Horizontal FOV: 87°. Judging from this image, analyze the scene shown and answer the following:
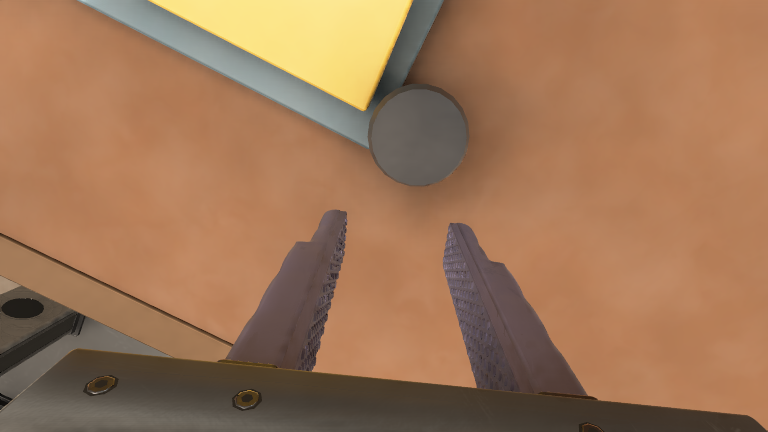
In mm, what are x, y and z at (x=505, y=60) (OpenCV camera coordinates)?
(66, -85, 223)

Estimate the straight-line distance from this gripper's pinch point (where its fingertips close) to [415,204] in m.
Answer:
0.043

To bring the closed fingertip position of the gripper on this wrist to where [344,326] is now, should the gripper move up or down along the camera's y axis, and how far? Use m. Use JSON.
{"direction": "down", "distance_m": 0.061}

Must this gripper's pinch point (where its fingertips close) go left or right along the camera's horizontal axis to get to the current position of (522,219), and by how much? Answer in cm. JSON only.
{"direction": "right", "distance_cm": 7.7}

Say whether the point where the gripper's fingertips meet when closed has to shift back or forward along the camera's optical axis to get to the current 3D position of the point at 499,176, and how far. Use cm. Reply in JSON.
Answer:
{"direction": "forward", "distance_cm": 3.0}

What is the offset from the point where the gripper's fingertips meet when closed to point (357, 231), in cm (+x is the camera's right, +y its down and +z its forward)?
(-2.2, -0.2, 4.4)

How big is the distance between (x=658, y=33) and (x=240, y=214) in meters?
0.256

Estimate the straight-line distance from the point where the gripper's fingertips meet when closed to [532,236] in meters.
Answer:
0.091

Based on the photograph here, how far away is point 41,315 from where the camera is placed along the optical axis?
2.706ft

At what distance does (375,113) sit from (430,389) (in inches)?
6.04

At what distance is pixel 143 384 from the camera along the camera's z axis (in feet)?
0.224

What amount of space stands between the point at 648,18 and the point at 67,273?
1.248 ft

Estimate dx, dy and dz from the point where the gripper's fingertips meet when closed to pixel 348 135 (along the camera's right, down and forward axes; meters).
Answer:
(-0.026, -0.057, 0.022)

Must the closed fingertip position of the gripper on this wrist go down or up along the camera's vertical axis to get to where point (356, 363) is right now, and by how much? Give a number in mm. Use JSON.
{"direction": "down", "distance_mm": 88}

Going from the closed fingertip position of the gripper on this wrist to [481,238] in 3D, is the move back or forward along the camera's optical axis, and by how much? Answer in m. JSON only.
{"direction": "forward", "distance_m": 0.039}

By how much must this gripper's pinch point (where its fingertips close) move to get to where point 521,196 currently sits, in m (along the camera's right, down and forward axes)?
(0.075, -0.023, 0.032)

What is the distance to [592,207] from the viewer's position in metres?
0.238

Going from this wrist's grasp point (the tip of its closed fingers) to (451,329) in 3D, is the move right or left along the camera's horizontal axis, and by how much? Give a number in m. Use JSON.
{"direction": "right", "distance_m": 0.038}

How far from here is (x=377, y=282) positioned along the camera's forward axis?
0.259 meters

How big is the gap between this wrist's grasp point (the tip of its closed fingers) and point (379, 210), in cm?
4.3
